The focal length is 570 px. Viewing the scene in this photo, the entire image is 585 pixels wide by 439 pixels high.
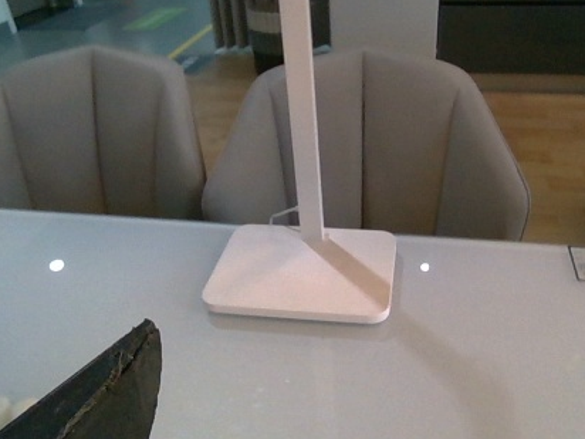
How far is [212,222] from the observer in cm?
90.5

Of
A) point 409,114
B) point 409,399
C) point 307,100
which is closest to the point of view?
point 409,399

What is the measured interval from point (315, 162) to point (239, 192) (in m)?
0.25

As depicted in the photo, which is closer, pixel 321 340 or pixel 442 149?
pixel 321 340

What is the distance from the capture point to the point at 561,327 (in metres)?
0.62

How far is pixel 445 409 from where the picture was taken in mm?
539

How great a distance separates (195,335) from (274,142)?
1.234 feet

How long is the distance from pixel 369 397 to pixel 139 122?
26.15 inches

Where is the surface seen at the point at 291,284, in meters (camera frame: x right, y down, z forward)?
(0.000, 0.079, 0.689)

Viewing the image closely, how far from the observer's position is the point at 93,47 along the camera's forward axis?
3.502 feet

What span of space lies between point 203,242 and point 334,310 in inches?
10.36

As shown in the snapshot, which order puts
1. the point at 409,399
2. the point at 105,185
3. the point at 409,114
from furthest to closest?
the point at 105,185 → the point at 409,114 → the point at 409,399

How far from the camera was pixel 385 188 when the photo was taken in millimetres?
923

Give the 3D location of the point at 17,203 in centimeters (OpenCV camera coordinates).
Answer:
(-49.5, -2.8, 107.2)

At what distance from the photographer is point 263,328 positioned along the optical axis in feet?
2.17

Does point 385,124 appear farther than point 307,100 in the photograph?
Yes

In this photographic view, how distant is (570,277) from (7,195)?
94.6cm

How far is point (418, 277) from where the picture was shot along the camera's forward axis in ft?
2.36

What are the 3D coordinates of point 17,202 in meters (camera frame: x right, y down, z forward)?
(-0.495, -0.031, 1.072)

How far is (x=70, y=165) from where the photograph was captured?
3.513 feet

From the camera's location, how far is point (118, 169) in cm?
105.1

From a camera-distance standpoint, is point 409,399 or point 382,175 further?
point 382,175

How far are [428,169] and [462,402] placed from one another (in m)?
0.44
